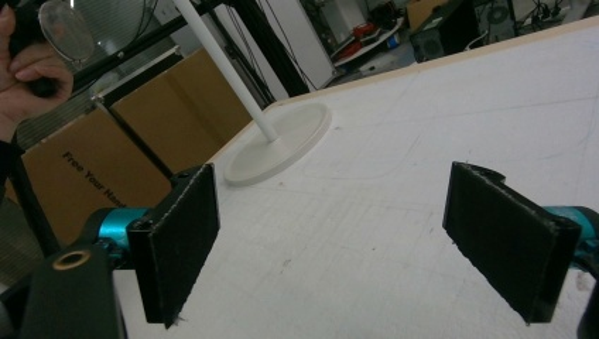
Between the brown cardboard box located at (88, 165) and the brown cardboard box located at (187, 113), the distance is 607 mm.
